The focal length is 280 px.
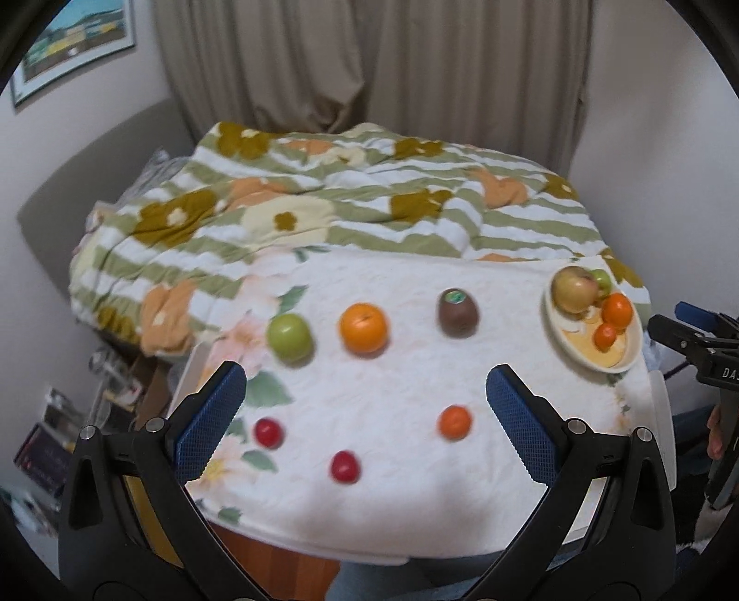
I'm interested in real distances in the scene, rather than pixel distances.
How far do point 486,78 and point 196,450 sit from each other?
1.520 m

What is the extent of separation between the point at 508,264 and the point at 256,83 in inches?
53.36

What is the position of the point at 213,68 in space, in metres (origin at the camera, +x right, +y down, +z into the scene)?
(-0.791, -1.100, 0.980)

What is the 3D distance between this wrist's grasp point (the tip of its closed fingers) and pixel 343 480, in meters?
0.179

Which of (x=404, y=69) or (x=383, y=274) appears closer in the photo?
(x=383, y=274)

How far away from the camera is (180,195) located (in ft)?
2.767

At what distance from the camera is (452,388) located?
0.992 feet

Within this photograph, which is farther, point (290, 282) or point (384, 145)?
point (384, 145)

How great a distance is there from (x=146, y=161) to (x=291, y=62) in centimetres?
83.1

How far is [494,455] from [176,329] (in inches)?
27.80

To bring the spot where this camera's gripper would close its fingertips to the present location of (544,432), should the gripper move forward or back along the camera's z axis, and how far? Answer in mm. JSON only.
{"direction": "back", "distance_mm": 68}

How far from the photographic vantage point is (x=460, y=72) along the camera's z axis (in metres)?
1.021

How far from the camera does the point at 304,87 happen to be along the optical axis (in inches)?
42.92

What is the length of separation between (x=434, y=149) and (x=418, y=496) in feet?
4.053

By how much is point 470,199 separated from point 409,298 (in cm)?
55.0

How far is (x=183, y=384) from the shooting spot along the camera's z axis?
0.262 metres

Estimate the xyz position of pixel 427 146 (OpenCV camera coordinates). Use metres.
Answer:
(0.271, -0.620, 1.169)

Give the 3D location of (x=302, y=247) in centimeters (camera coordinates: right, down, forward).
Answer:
(-10.9, -5.9, 46.7)

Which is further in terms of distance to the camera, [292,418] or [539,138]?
[539,138]

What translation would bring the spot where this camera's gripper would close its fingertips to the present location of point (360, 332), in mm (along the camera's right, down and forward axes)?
(-9, 19, 179)

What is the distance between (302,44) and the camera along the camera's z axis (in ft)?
2.954

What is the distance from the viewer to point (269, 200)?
2.643 feet

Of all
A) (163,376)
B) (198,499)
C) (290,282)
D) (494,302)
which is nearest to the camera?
(198,499)

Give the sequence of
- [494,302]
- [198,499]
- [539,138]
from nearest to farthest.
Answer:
[198,499], [494,302], [539,138]

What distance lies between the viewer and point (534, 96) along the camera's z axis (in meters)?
1.018

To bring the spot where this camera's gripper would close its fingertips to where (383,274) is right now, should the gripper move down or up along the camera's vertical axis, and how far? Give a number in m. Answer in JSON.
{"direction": "up", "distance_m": 0.047}

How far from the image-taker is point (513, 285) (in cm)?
40.0
